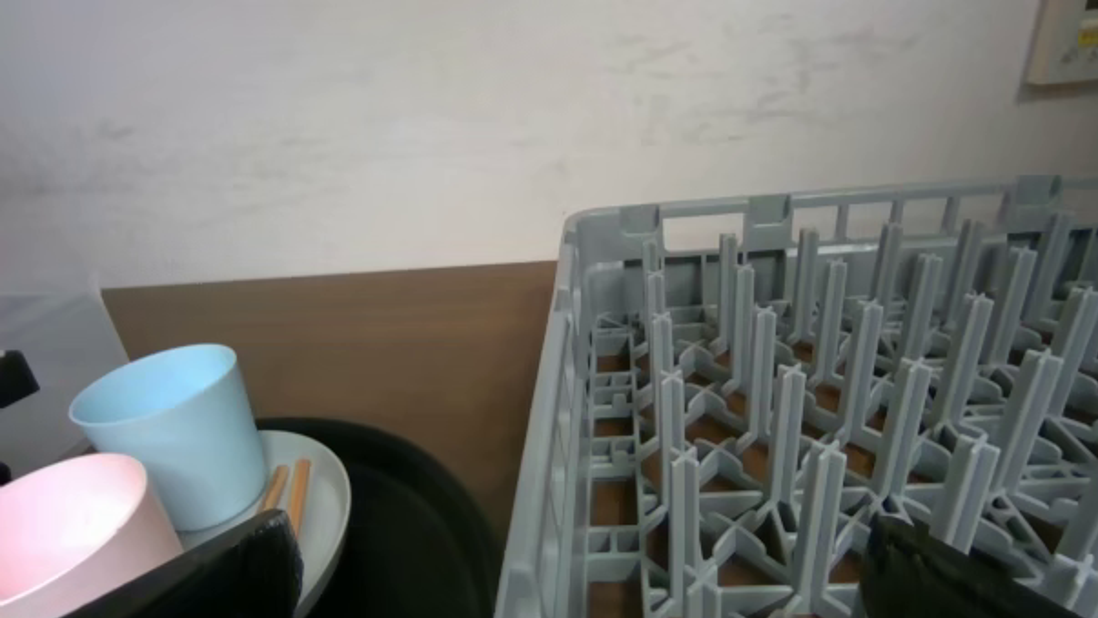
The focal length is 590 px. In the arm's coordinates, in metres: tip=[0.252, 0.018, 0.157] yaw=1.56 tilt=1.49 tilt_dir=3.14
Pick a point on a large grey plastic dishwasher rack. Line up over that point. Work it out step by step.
Large grey plastic dishwasher rack: at (820, 458)
Where the gripper would land: below the picture
Error right in the picture ≈ 0.077 m
Error up in the picture ≈ 0.093 m
Picture right, in the arm's axes = (cos(yaw), sin(yaw)) = (cos(1.56), sin(1.56)) = (0.011, 1.000)
Picture up, in the arm's axes = (-sin(yaw), cos(yaw)) = (-1.000, 0.011)
Move = error right × picture right + error up × picture up = 0.077 × (0.011, 1.000) + 0.093 × (-1.000, 0.011) = (-0.092, 0.078) m
Goal = tip + move = (0.252, 0.018) + (-0.092, 0.078) = (0.160, 0.096) m
Distance to move = √((-0.092)² + 0.078²) = 0.121 m
Lined up already (within 0.02 m)? 0.121 ≥ 0.02, so no
